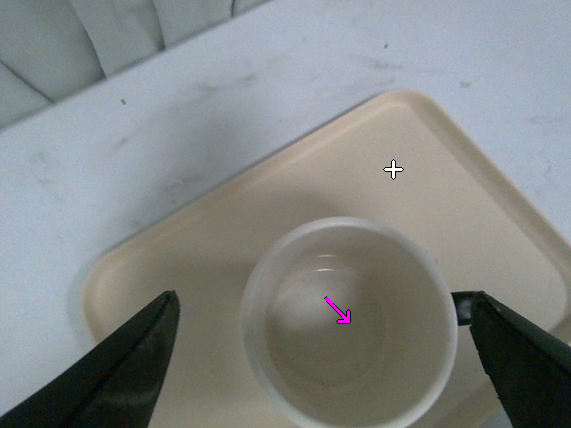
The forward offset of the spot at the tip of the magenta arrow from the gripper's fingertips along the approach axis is 9 centimeters.
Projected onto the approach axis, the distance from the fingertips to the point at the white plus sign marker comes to 18 centimeters.
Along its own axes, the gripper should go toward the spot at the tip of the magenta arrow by 3 centimeters right and 11 centimeters down.
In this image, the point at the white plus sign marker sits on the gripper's right.
